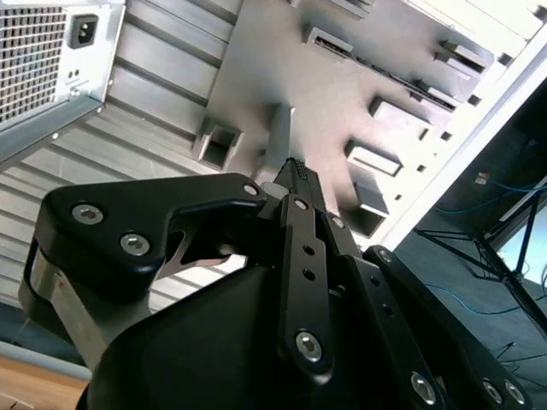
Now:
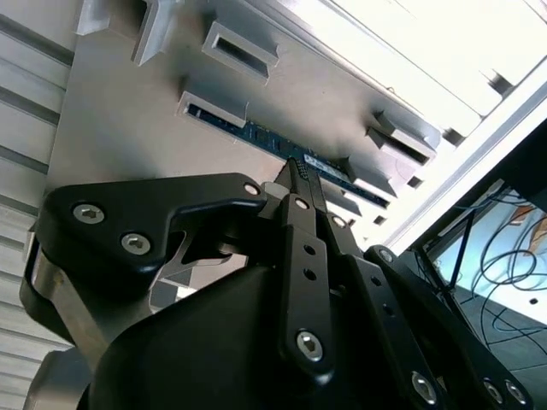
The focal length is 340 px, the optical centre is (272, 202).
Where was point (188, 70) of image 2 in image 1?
[309, 19]
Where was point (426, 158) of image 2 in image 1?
[483, 68]
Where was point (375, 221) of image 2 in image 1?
[442, 139]
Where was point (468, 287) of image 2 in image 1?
[538, 281]
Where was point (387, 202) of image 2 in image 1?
[453, 109]
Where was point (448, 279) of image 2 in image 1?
[512, 267]
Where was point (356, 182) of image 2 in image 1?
[429, 91]
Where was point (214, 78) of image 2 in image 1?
[327, 23]
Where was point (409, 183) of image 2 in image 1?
[469, 100]
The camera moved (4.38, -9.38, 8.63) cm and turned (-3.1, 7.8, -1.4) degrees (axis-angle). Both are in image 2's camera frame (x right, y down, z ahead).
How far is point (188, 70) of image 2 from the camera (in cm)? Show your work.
In image 1: (309, 19)
Lens distortion: small
Corrected for the turn = (309, 19) rotated by (3.1, -7.8, 1.4) degrees = (268, -4)
Parallax in x = 268 - 188 = 80 px
Pixels from centre = 268 - 272 = -4 px
Depth = (focal length * move right - pixels from centre * move ahead) / parallax = (340 * 4.38 - (-4) * 8.63) / 80 = (1489.2 - (-34.52)) / 80 = 1523.72 / 80 = 19.0 cm
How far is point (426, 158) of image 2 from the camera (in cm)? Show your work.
In image 1: (483, 68)
Lens distortion: small
Corrected for the turn = (483, 68) rotated by (3.1, -7.8, 1.4) degrees = (430, 61)
Parallax in y = 61 - 158 = -97 px
Pixels from centre = 61 - 202 = -141 px
Depth = (focal length * move down - pixels from centre * move ahead) / parallax = (340 * (-9.38) - (-141) * 8.63) / (-97) = (-3189.2 - (-1216.83)) / (-97) = -1972.37 / (-97) = 20.3 cm
